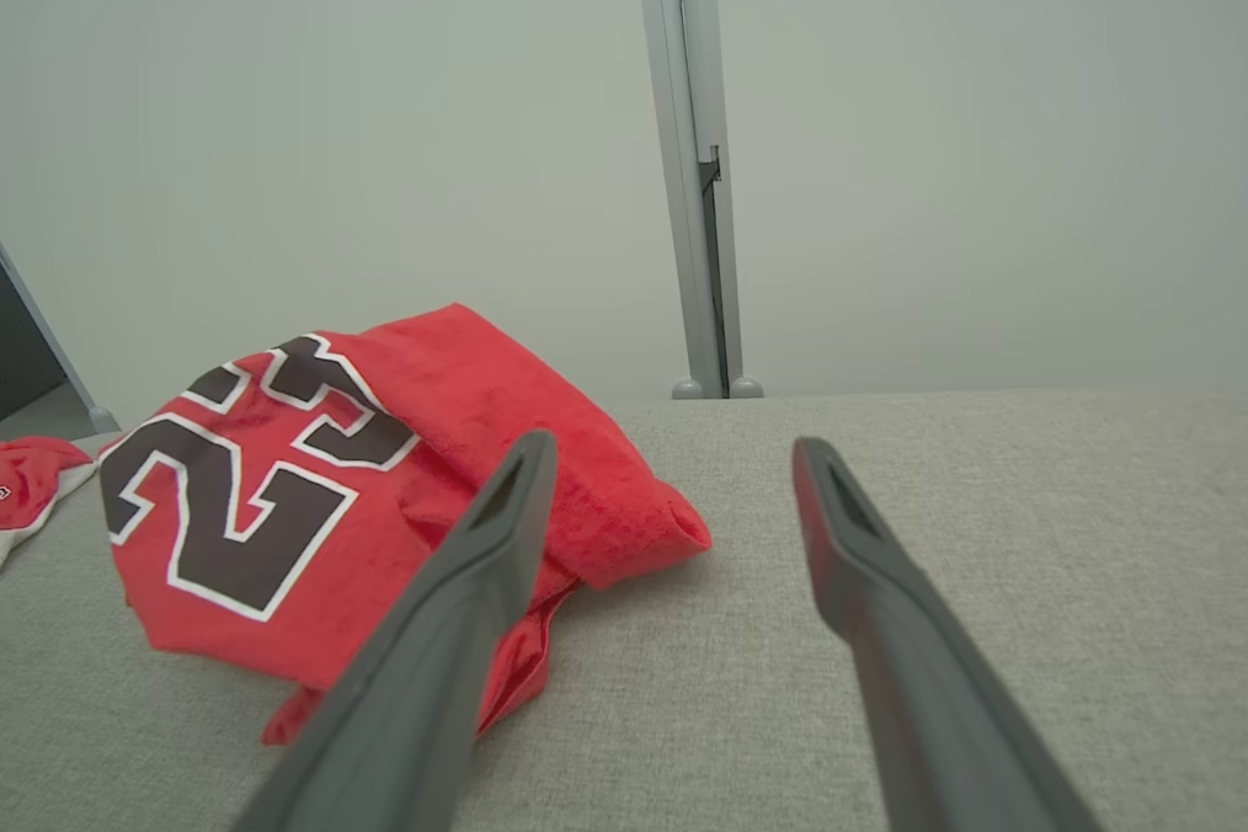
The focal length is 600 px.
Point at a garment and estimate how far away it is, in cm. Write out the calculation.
Position in the image: (293, 483)
Edges: (221, 658), (554, 371)
Apparent size = √((554 − 221)² + (658 − 371)²) = 440 px
Actual size ≈ 14.0 cm
Distance from the camera = focal length × actual size / apparent size = 600 × 14.0 / 440 = 19.1 cm
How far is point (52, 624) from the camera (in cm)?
27.9
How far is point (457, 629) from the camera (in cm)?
7.0
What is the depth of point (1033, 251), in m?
0.58
